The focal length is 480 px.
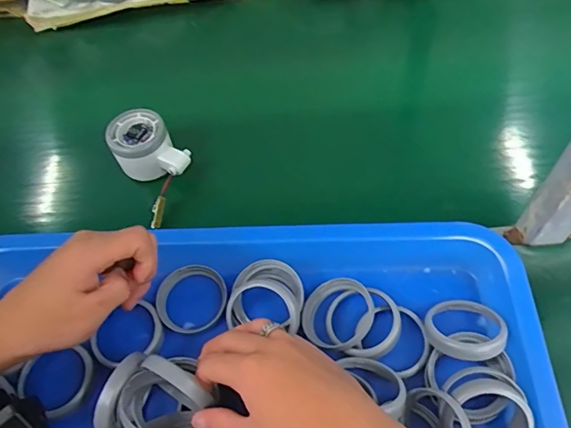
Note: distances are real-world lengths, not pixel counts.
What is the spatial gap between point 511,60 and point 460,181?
0.756ft

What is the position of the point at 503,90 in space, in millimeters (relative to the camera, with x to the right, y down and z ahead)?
(355, -202, 783)

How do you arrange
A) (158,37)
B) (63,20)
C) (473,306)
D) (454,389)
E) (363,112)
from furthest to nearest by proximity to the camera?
(363,112) → (158,37) → (63,20) → (473,306) → (454,389)

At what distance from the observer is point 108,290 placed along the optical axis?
0.315 meters

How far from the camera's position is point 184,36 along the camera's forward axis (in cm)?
72.6

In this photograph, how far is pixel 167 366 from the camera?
31.6 centimetres

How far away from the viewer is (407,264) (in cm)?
41.5

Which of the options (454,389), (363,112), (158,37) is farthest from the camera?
(363,112)

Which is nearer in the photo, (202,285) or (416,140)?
(202,285)

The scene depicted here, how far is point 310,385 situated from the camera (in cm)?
27.2

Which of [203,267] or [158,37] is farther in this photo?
[158,37]

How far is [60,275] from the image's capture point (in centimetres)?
30.2

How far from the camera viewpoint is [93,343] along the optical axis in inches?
15.11

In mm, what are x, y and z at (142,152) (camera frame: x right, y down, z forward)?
(-141, -61, 475)

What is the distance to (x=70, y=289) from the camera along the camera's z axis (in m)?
0.299

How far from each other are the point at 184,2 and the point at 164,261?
40.8cm

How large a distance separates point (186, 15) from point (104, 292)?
50.1 cm

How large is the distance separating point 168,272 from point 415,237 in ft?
0.694

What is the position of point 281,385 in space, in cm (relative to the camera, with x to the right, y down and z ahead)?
(-0.2, 9.8, 27.4)

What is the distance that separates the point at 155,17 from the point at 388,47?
35.6 cm

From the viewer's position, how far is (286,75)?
32.55 inches

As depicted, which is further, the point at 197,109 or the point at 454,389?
the point at 197,109

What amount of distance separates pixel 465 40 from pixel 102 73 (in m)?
0.561
